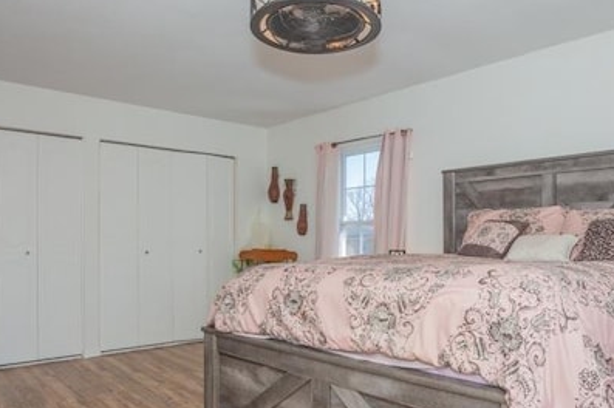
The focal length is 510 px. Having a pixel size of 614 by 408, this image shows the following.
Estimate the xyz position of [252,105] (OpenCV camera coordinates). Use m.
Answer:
(-0.52, -0.96, 5.26)

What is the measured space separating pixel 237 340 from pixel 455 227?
7.27 feet

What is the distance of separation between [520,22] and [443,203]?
147cm

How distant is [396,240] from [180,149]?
261 centimetres

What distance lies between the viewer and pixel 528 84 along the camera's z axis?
3.61m

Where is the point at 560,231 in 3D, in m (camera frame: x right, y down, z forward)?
(1.59, 0.17, 3.03)

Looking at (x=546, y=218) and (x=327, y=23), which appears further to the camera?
(x=546, y=218)

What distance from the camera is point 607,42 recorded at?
10.5ft

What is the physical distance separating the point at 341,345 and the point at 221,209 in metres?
4.25

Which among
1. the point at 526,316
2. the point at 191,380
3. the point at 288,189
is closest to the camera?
the point at 526,316

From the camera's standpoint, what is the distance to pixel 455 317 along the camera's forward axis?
1.51m

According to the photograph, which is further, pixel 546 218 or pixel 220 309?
pixel 546 218

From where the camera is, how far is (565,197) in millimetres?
3237

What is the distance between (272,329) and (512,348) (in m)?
1.09

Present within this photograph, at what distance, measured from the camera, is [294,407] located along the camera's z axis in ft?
6.74

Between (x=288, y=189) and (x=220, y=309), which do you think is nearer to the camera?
(x=220, y=309)

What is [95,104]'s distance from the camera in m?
5.15

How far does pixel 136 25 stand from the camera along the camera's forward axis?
343 cm

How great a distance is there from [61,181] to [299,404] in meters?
3.77

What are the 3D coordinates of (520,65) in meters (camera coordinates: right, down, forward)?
(1.56, -1.01, 3.66)

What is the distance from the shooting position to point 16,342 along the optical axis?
15.2 feet

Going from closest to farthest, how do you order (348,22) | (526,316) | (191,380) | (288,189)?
1. (526,316)
2. (348,22)
3. (191,380)
4. (288,189)

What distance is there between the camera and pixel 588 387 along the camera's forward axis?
4.42 ft
